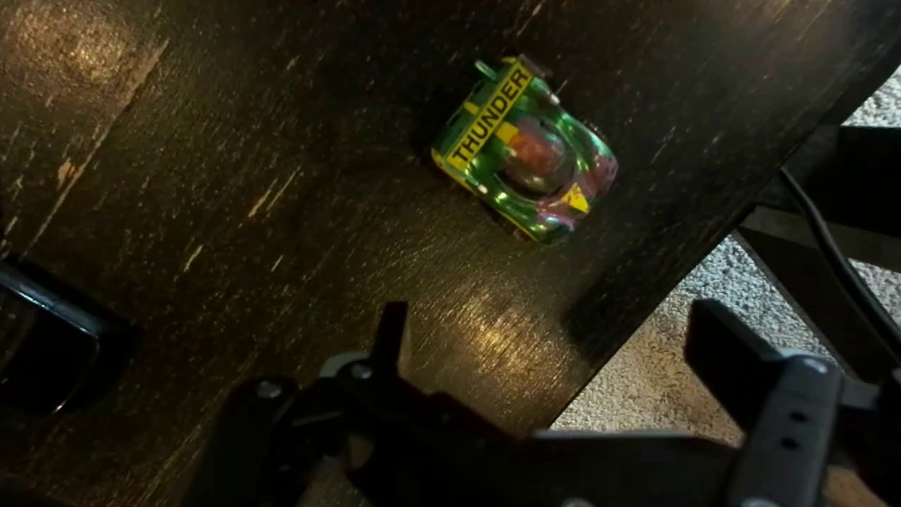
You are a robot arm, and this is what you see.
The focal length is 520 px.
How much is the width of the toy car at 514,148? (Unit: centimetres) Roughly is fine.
~5 centimetres
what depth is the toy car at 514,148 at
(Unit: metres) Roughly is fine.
~0.20 metres
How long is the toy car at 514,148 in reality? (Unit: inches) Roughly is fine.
~3 inches
